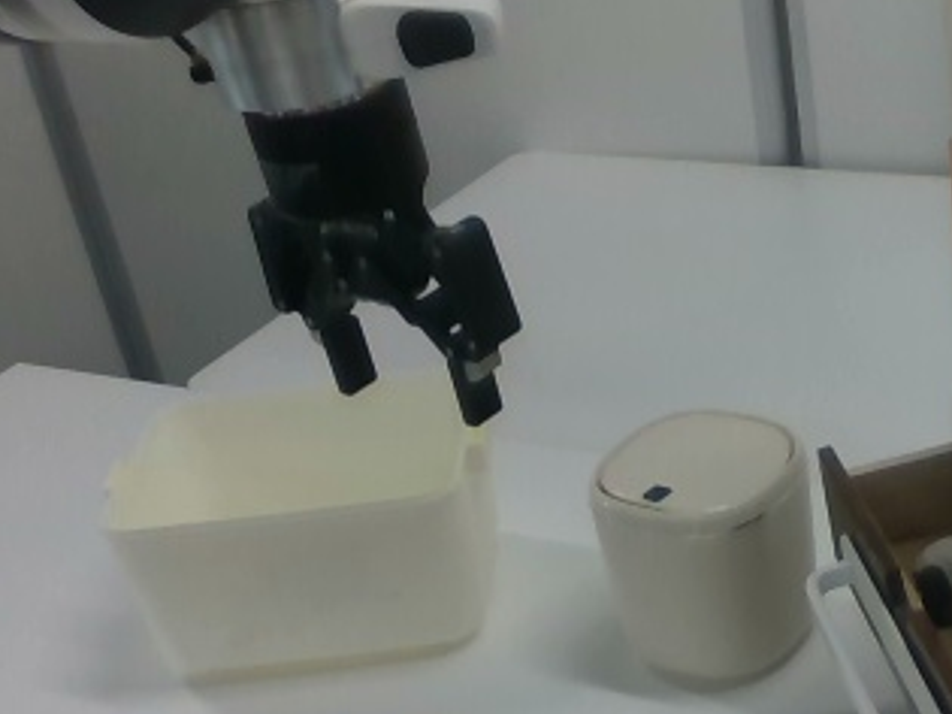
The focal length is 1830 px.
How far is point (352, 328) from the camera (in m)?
0.936
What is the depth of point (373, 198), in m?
0.830
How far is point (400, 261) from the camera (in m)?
0.852
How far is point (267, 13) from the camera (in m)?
0.772
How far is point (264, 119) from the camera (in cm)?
83.3
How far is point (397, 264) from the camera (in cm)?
85.5
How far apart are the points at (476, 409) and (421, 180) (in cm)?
11.2
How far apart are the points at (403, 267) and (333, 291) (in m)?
0.069
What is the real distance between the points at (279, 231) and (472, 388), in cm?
12.9
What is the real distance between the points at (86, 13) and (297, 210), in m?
0.155
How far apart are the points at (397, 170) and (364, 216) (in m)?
0.025
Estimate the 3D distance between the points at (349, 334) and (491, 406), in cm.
10.2
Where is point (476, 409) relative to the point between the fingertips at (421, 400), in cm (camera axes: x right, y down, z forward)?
3.3, 0.8, -3.7
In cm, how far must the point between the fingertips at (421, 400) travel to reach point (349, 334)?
5.3
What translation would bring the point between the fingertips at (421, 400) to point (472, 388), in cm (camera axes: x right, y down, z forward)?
3.2, -0.2, -4.5
